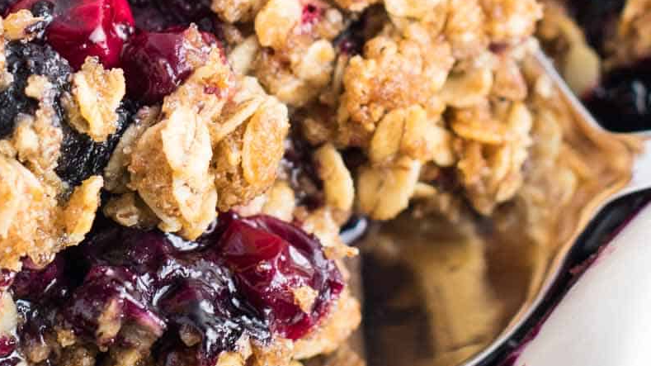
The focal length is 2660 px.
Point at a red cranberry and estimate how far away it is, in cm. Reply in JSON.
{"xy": [83, 21], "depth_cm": 25.2}
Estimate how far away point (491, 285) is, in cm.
27.4
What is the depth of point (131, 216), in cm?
25.2
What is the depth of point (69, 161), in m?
0.251
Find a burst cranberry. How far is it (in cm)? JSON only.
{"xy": [280, 269], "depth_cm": 25.1}
